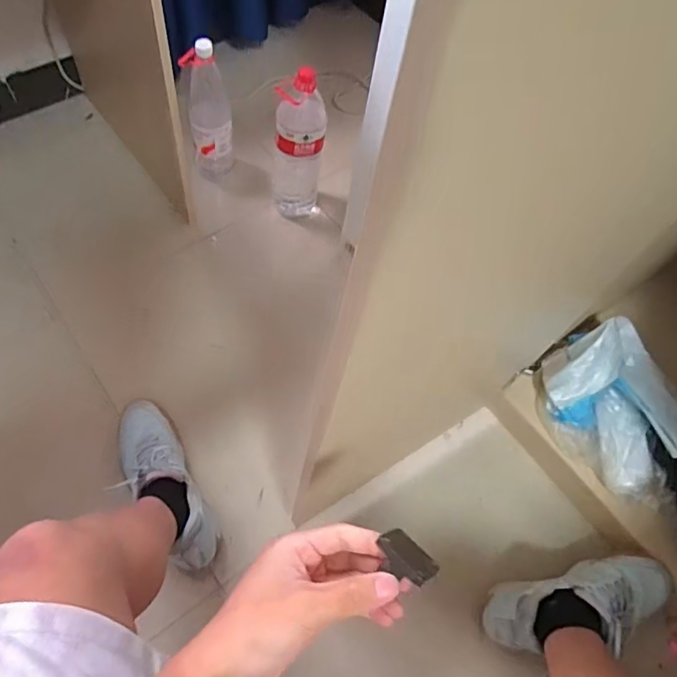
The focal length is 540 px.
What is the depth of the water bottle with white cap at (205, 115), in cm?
118.7
